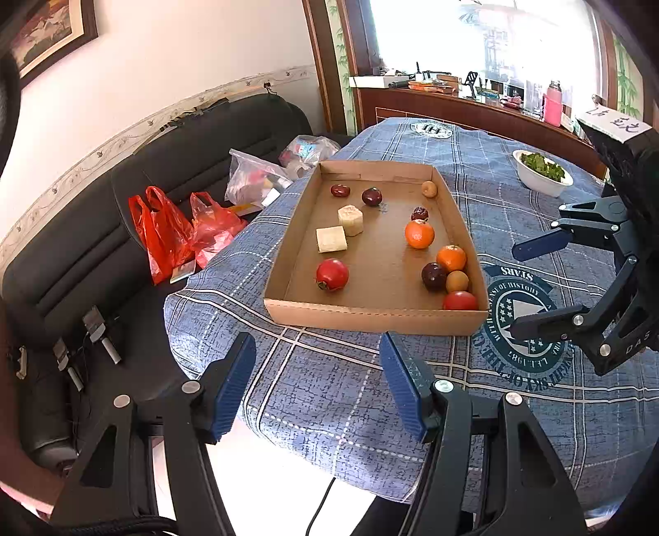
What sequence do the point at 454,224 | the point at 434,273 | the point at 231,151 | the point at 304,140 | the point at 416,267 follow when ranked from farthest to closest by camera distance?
the point at 304,140 > the point at 231,151 > the point at 454,224 > the point at 416,267 > the point at 434,273

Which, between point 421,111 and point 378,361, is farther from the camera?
point 421,111

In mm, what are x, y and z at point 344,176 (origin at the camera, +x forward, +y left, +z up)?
(421, -48, 163)

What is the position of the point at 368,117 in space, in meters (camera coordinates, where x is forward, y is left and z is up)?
(1.140, -0.273, 0.800)

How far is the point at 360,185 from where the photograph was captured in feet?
1.32

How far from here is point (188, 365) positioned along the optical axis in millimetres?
236

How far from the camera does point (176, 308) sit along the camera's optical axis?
27.5 centimetres

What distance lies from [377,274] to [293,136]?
3.839 ft

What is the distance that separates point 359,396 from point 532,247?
0.613ft

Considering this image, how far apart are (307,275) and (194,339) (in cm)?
13.9

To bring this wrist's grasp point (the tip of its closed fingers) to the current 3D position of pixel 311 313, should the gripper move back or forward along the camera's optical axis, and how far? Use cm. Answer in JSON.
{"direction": "forward", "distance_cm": 8.0}

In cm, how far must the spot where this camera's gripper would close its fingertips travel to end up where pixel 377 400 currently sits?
9.2

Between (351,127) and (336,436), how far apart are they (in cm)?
163.5

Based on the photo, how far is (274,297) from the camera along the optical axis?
0.24 meters

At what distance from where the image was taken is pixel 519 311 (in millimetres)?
206

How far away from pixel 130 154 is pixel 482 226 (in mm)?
1346

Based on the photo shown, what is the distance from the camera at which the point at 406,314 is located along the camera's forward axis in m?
0.19

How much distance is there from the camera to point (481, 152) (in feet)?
1.58

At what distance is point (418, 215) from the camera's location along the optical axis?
12.06 inches

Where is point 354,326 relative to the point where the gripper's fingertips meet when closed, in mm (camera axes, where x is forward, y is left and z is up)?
(85, -33, -14)

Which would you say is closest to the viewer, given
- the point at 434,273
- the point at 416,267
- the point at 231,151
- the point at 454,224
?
the point at 434,273

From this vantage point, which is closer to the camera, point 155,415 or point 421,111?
point 155,415

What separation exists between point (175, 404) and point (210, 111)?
1.32 m

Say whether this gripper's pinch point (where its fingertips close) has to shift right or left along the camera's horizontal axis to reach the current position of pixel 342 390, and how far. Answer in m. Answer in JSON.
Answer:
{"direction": "right", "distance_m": 0.021}

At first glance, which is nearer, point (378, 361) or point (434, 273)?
point (378, 361)

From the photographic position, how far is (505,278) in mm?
236

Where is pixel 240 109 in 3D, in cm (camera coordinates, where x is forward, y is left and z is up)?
(101.3, 37.0, 78.0)
